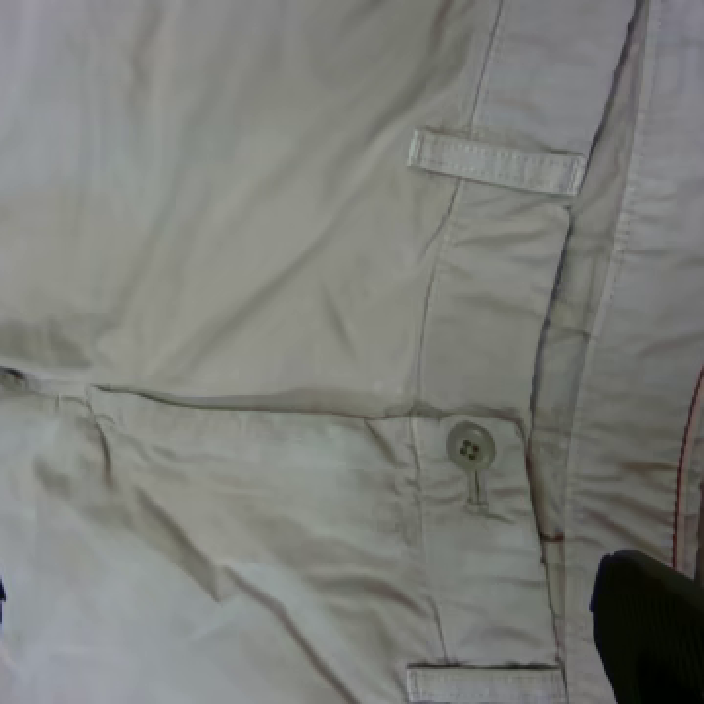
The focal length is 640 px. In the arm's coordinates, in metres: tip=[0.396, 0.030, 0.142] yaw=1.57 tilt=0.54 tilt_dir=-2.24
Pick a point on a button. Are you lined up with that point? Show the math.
Button: pixel (470, 448)
Where the gripper would land: (474, 408)
Error right in the image ≈ -0.001 m
Error up in the image ≈ -0.016 m
Image right, in the arm's axes = (cos(yaw), sin(yaw)) = (cos(1.57), sin(1.57)) = (0.001, 1.000)
Image up, in the arm's axes = (-sin(yaw), cos(yaw)) = (-1.000, 0.001)
Move = error right × image right + error up × image up = -0.001 × (0.001, 1.000) + (-0.016) × (-1.000, 0.001) = (0.016, -0.001) m
Goal = tip + move = (0.396, 0.030) + (0.016, -0.001) = (0.412, 0.029) m
Length of the move = √(0.016² + (-0.001)²) = 0.016 m
Lined up (within 0.02 m)? 0.016 < 0.02, so yes
